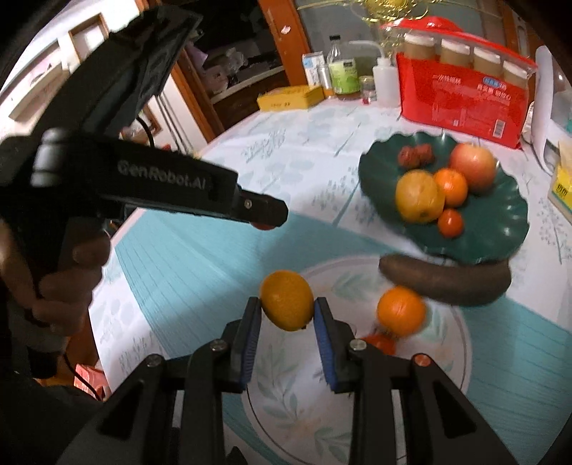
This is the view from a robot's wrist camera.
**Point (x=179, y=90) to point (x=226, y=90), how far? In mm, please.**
They're about 331 mm apart.

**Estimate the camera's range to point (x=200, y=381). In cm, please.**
Point (x=200, y=381) sits about 5.6 cm away.

